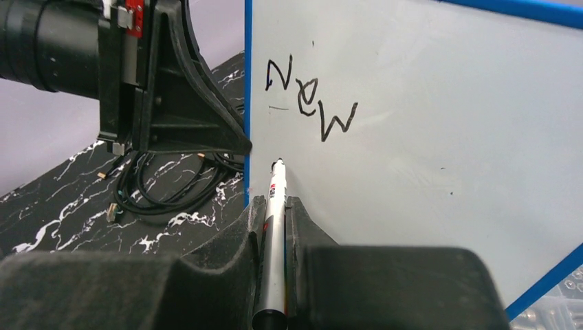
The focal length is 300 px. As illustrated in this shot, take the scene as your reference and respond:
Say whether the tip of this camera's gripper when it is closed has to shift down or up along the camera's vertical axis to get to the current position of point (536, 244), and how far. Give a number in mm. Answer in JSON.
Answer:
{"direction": "down", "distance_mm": 19}

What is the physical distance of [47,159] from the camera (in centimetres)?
51.7

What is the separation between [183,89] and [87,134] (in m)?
0.455

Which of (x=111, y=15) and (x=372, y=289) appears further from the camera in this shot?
(x=111, y=15)

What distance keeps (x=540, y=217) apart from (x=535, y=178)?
20 mm

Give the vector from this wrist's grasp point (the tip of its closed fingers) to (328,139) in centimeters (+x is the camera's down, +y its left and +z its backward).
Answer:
(-3.6, -3.1, -4.1)

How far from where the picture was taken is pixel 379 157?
173 mm

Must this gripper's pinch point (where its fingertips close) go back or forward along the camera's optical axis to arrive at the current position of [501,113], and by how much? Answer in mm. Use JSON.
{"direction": "back", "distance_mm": 23}

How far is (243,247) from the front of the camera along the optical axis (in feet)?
0.265

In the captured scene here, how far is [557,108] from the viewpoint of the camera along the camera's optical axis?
11.4 centimetres

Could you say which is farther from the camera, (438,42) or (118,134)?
(118,134)

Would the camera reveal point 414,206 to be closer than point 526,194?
No

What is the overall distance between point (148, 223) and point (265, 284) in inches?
14.98

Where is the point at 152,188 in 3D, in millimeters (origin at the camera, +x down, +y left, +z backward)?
(32, 211, -449)

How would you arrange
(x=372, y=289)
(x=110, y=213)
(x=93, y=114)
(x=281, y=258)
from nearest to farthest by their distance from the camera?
1. (x=372, y=289)
2. (x=281, y=258)
3. (x=110, y=213)
4. (x=93, y=114)

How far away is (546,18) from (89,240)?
502 millimetres

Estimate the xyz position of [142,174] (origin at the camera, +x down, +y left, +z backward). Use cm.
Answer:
(1.0, 23.5, -46.7)

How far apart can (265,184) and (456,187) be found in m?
0.149

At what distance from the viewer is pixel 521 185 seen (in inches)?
5.27

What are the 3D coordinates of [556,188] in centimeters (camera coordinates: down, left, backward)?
(0.9, -11.3, -12.6)

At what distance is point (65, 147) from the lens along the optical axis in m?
0.523

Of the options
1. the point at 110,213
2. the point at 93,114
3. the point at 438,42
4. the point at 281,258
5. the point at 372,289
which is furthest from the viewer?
the point at 93,114

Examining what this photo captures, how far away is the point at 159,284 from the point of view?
0.031m

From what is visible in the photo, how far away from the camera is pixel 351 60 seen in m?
0.158

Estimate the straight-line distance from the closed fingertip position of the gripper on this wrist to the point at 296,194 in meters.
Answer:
0.085

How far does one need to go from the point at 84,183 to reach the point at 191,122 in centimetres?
36.7

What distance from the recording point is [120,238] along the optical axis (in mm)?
405
